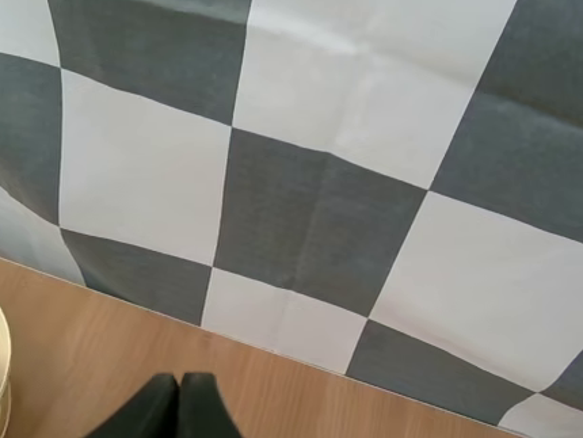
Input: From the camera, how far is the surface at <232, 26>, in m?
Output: Close to 0.351 meters.
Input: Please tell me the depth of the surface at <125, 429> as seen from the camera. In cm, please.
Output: Its depth is about 8.2 centimeters.
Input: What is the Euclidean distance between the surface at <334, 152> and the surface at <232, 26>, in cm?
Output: 11.2 centimeters or so.
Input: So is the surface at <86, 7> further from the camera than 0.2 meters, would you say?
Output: Yes
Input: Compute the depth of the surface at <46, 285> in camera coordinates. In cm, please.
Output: It's about 53.6 centimeters away.
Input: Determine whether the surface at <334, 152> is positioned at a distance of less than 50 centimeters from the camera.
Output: Yes
